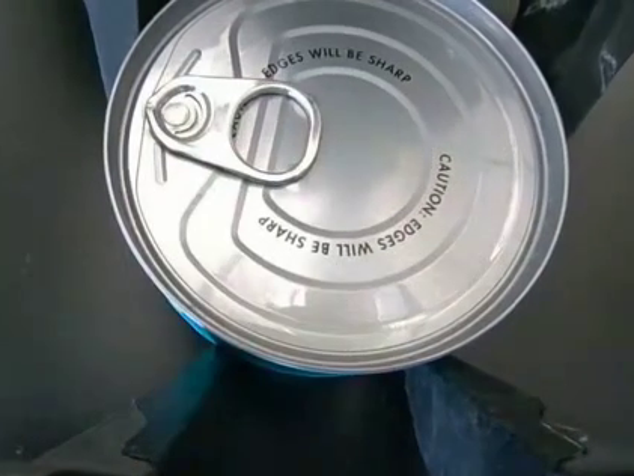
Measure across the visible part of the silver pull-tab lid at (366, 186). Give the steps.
Physical size ≈ 7.8 cm
Edge pixels: (109, 186), (566, 186)
Size in the image = 566 - 109 = 457 px
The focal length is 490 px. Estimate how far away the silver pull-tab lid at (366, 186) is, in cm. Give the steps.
Depth = focal length * physical size / size in the image = 490 * 7.8 / 457 = 8.4 cm
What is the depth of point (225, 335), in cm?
7.8
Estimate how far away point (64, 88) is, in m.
0.120
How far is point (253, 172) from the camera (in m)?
0.082
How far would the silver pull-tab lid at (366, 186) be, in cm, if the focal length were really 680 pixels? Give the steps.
Depth = focal length * physical size / size in the image = 680 * 7.8 / 457 = 11.6 cm
